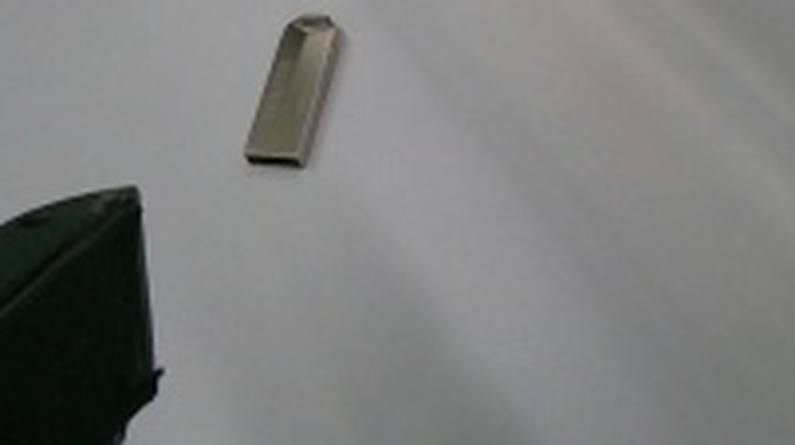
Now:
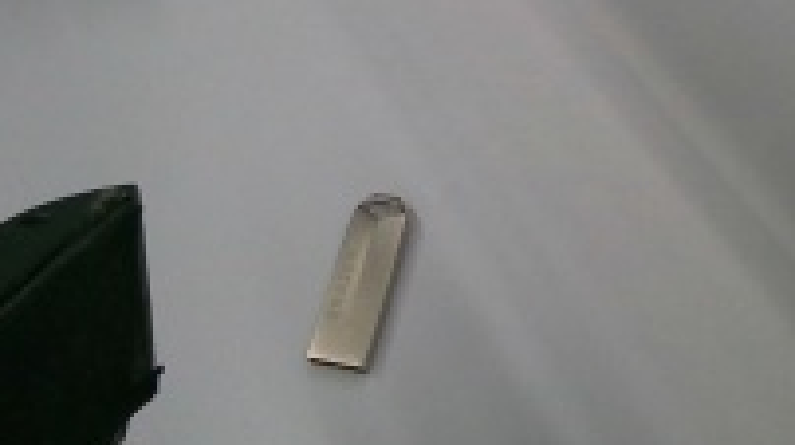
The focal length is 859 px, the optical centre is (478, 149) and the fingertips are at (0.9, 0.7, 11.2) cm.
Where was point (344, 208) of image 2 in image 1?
[276, 31]
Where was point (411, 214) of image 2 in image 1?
[339, 30]
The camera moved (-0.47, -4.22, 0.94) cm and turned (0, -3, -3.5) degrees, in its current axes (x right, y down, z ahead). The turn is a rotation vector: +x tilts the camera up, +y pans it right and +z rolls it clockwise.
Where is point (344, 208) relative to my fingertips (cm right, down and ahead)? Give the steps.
Match in image 1: (276, 31)
Lens distortion: small
With the camera's turn undone = (276, 31) rotated by (0, 3, 3.5) degrees = (330, 22)
Shift in y = 22 - 208 = -186 px
Pixels from centre = 22 - 149 = -127 px
Depth = (focal length * move down - pixels from centre * move ahead) / shift = (859 * (-4.22) - (-127) * 0.94) / (-186) = (-3624.98 - (-119.38)) / (-186) = -3505.6 / (-186) = 18.8 cm
Right of the camera = (x - centre x) * depth / focal length = (344 - 478) * 18.8 / 859 = -2.9 cm
Down from the camera = (y - centre y) * depth / focal length = (208 - 149) * 18.8 / 859 = 1.3 cm
Offset = (right, down, depth) - fingertips = (-2.9, 1.3, 18.8) - (0.9, 0.7, 11.2) = (-3.8, 0.6, 7.6) cm
Between the fingers? no
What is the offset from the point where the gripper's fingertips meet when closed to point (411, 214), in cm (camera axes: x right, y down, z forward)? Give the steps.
Match in image 1: (339, 30)
Lens distortion: small
With the camera's turn undone = (339, 30) rotated by (0, 3, 3.5) degrees = (392, 24)
Shift in y = 24 - 214 = -190 px
Pixels from centre = 24 - 149 = -125 px
Depth = (focal length * move down - pixels from centre * move ahead) / shift = (859 * (-4.22) - (-125) * 0.94) / (-190) = (-3624.98 - (-117.5)) / (-190) = -3507.48 / (-190) = 18.5 cm
Right of the camera = (x - centre x) * depth / focal length = (411 - 478) * 18.5 / 859 = -1.4 cm
Down from the camera = (y - centre y) * depth / focal length = (214 - 149) * 18.5 / 859 = 1.4 cm
Offset = (right, down, depth) - fingertips = (-1.4, 1.4, 18.5) - (0.9, 0.7, 11.2) = (-2.3, 0.7, 7.3) cm
Between the fingers? no
